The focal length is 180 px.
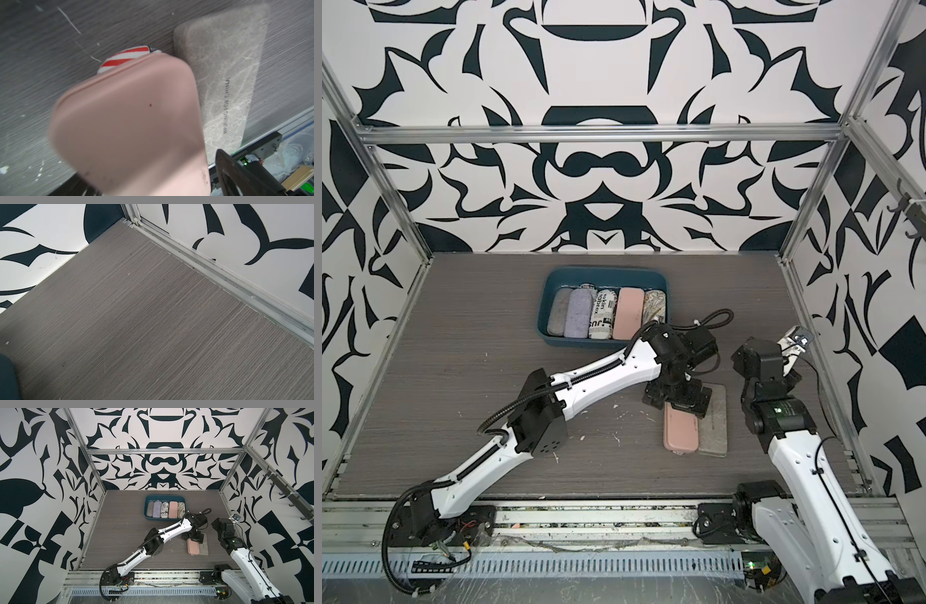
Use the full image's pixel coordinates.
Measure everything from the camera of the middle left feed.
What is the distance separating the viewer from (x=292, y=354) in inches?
9.78

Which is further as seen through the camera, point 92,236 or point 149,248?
point 92,236

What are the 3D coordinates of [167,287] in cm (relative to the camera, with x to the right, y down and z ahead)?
(2.1, -2.7, 37.1)

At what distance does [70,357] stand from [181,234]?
0.363 metres

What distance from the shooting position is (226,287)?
35.1 cm

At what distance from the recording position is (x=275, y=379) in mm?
238

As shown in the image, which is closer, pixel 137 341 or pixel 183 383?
pixel 183 383

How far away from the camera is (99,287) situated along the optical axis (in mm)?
426

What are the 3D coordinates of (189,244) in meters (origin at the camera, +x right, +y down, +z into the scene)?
(0.080, -0.132, 0.465)

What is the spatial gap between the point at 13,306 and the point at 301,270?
0.622 metres

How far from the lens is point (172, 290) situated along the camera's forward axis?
364 mm

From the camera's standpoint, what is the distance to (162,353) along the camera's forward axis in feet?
0.979

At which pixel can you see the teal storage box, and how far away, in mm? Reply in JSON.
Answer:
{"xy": [1, 372], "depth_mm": 302}

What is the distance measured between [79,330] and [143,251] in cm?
22.2

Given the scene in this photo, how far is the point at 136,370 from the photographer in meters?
0.295

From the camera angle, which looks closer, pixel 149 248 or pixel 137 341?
pixel 137 341

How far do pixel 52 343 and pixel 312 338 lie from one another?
45.3 cm

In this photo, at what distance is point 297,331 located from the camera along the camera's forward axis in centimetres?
27.8
